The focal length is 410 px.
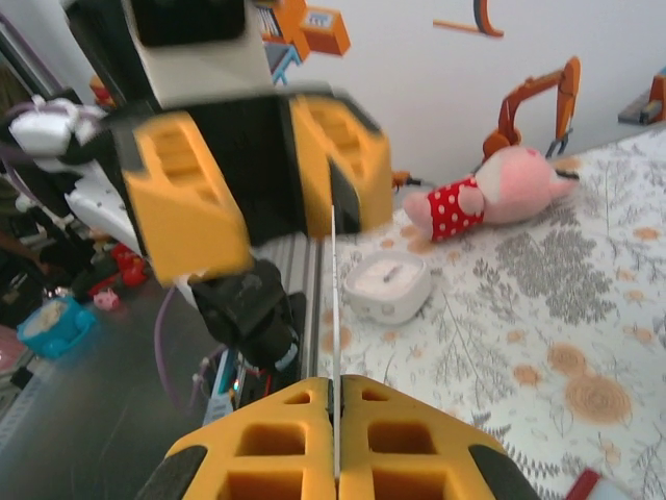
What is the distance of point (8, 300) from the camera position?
102.54 inches

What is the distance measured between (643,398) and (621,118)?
1.680ft

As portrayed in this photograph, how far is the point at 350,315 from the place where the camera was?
51.9 centimetres

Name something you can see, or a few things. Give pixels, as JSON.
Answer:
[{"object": "card", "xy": [334, 302]}]

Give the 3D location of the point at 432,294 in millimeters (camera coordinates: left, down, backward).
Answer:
(-118, 54, -494)

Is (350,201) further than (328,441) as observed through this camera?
Yes

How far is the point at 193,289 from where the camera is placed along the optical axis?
409 millimetres

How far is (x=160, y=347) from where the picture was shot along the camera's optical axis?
0.61m

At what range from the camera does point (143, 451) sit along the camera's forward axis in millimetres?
472

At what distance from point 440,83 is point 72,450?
28.10 inches

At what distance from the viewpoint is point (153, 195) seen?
0.372ft

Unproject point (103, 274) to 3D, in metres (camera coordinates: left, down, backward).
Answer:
(0.476, 0.052, -0.842)

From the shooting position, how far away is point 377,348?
1.518ft

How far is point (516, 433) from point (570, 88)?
53.4cm

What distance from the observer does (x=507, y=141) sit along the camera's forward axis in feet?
2.21

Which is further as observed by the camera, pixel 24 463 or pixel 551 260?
pixel 24 463

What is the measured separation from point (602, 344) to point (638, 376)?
0.04m

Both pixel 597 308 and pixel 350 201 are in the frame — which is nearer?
pixel 350 201
